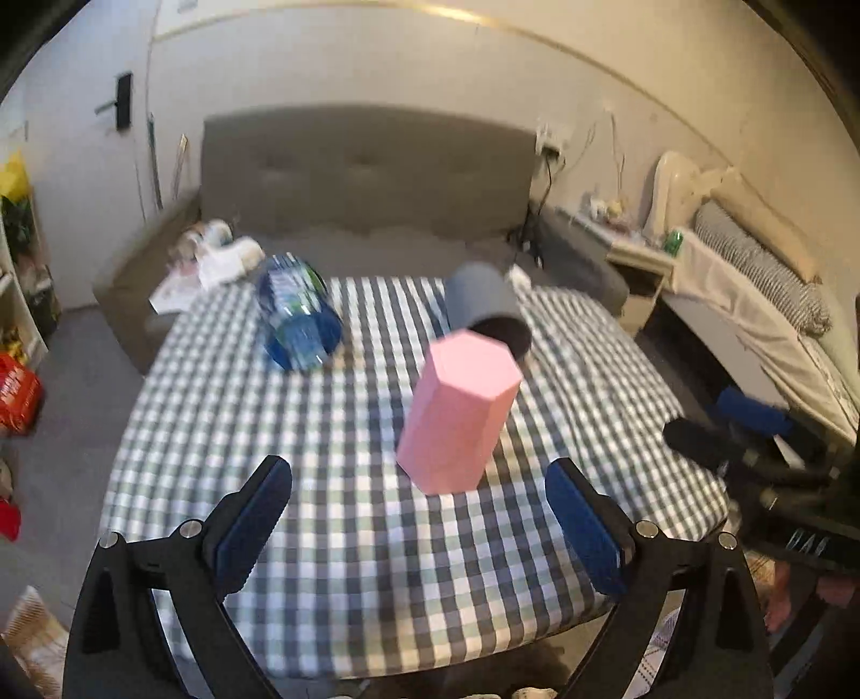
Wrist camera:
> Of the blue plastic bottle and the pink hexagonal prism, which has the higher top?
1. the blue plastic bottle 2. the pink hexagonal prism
2. the pink hexagonal prism
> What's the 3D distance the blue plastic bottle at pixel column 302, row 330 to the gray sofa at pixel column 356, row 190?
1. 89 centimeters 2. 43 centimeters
1. 89 centimeters
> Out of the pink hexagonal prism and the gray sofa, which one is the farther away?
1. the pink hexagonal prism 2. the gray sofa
2. the gray sofa
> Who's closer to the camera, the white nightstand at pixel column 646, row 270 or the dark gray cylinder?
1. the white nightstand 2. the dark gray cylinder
2. the dark gray cylinder
